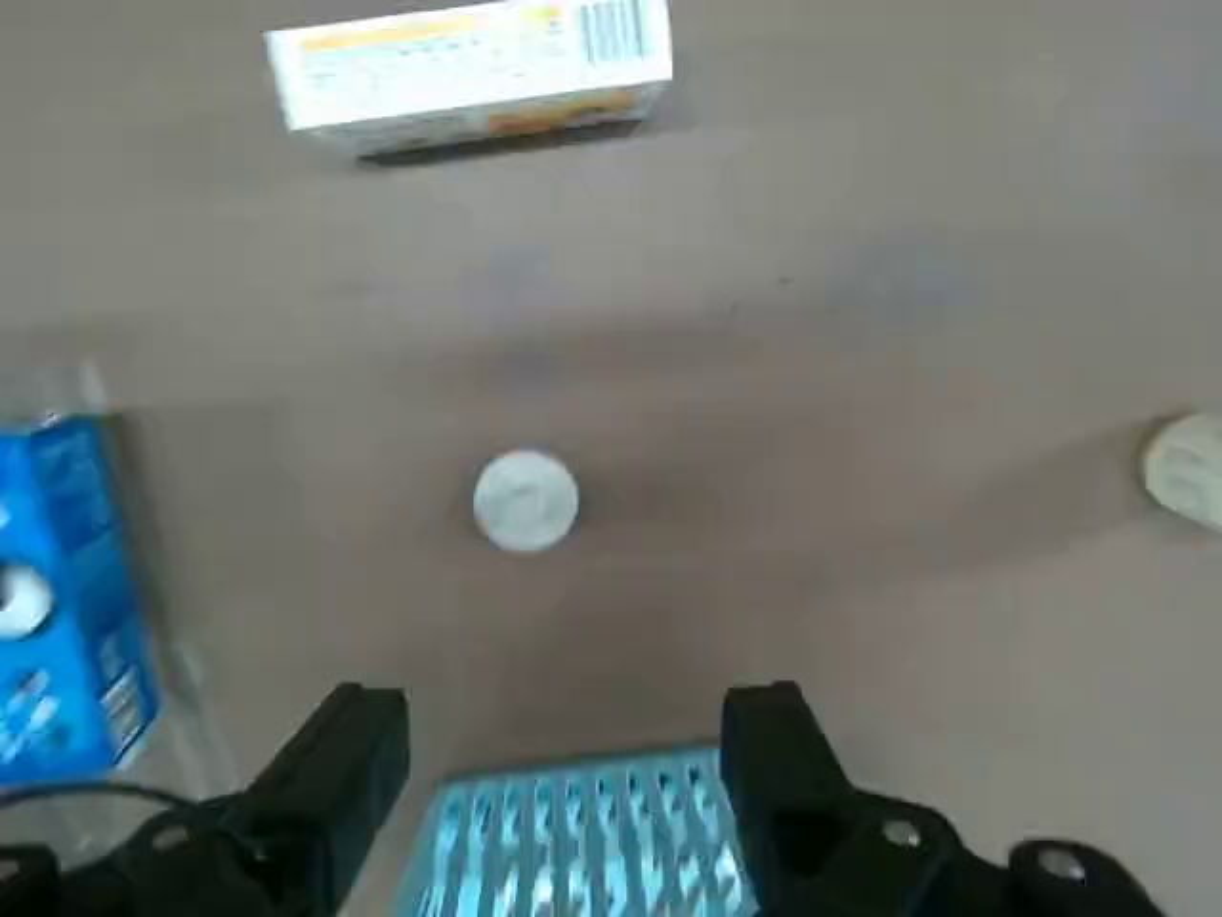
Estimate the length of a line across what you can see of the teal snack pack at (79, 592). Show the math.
Real size ≈ 18.2 cm
Endpoints: (79, 417), (79, 778)
Apparent size = 778 - 417 = 361 px
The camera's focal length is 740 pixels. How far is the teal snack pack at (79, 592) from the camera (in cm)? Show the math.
Distance = focal length · real size / apparent size = 740 · 18.2 / 361 = 37.3 cm
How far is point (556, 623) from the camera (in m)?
0.46
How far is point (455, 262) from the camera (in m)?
0.40
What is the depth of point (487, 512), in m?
0.43
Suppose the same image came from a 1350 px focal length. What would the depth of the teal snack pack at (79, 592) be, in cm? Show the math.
Distance = focal length · real size / apparent size = 1350 · 18.2 / 361 = 68.1 cm
